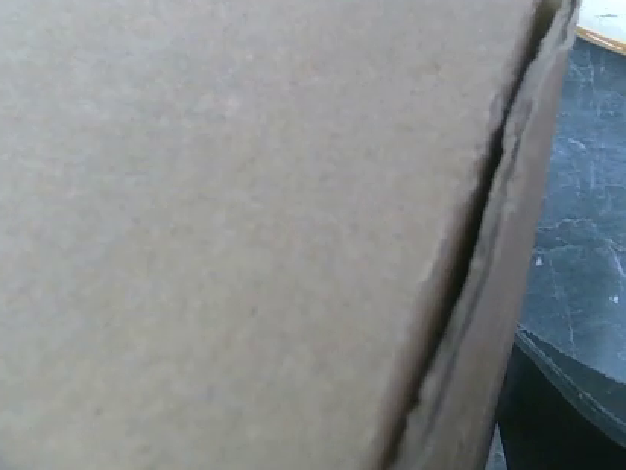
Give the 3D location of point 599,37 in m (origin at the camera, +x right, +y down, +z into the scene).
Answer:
(0.105, -0.073, 0.210)

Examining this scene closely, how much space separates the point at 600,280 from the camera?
0.695 ft

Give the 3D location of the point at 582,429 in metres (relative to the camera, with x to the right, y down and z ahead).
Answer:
(0.038, 0.027, 0.080)

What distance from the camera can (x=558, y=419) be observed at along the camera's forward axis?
3.53 inches

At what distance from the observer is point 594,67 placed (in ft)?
0.762

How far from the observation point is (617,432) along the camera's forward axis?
0.073 meters

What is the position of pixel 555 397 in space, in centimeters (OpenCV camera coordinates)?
(3.9, 2.6, 9.1)

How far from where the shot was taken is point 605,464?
72 millimetres

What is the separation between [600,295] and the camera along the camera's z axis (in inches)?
8.28

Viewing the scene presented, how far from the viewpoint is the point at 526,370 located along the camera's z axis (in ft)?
0.354

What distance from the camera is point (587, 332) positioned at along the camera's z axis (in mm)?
209

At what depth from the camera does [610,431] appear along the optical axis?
74 millimetres
